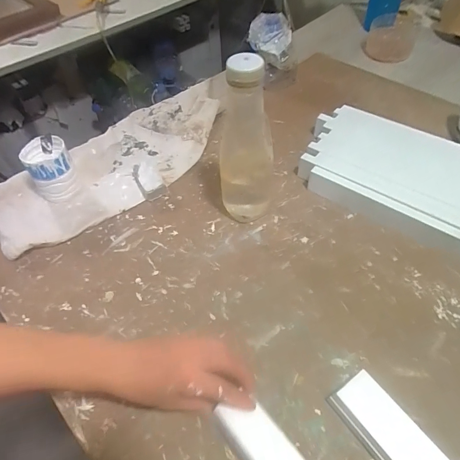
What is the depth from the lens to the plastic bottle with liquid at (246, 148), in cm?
43.5
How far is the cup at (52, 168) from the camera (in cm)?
52.9
